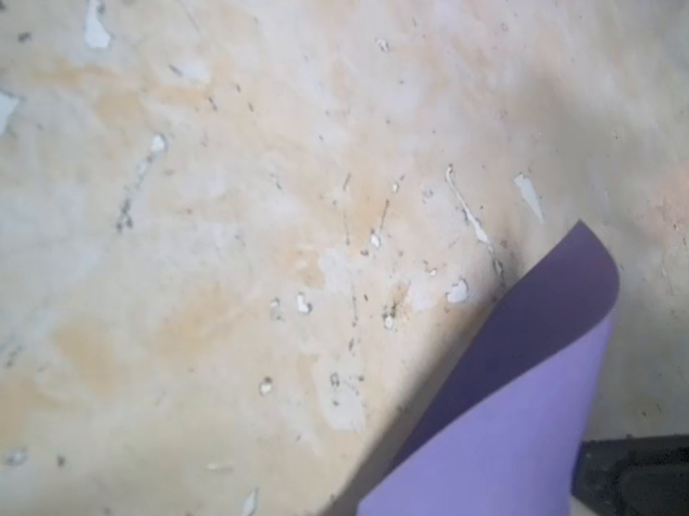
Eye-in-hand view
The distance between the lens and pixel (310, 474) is 3 in.
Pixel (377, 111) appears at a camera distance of 5 in.
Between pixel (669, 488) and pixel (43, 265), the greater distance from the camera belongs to pixel (669, 488).
